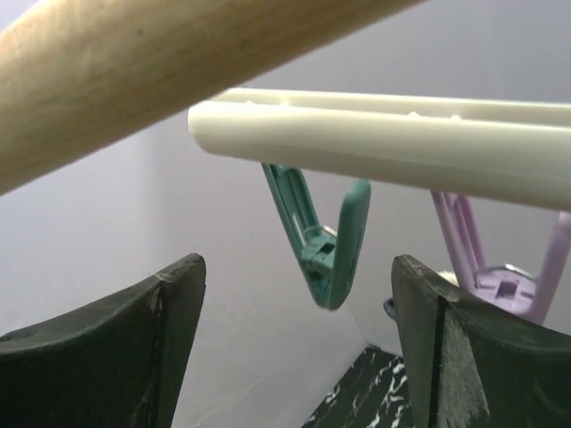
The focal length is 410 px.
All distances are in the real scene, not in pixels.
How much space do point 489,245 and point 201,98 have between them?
1.634 ft

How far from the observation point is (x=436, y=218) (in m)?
0.541

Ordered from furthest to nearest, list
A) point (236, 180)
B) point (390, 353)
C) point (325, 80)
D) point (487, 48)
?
point (390, 353) → point (236, 180) → point (325, 80) → point (487, 48)

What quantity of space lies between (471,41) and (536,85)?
0.075 meters

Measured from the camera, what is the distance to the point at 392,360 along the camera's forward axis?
0.732m

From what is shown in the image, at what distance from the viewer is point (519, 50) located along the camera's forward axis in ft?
1.176

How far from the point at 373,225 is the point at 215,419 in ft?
1.278

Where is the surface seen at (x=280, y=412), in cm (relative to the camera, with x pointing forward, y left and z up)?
(71.1, 0.7, -34.7)

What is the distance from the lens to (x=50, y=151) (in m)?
0.088

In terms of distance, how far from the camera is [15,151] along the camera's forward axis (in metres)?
0.089

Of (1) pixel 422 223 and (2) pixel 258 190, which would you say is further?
(2) pixel 258 190

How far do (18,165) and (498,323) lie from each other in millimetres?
107

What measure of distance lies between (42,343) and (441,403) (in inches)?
3.19

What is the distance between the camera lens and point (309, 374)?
74.3cm

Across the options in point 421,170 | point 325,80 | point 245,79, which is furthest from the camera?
point 325,80

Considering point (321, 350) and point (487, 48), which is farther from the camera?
point (321, 350)

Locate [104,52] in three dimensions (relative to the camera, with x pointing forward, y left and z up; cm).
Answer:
(6.6, 2.8, 2.6)

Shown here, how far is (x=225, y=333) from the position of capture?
648mm

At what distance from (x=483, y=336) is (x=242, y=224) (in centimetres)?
60.0

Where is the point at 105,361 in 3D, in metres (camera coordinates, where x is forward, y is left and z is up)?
(0.081, 0.034, -0.028)

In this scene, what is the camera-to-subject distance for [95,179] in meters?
0.541

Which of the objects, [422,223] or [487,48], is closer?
[487,48]

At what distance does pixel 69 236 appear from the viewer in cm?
52.6
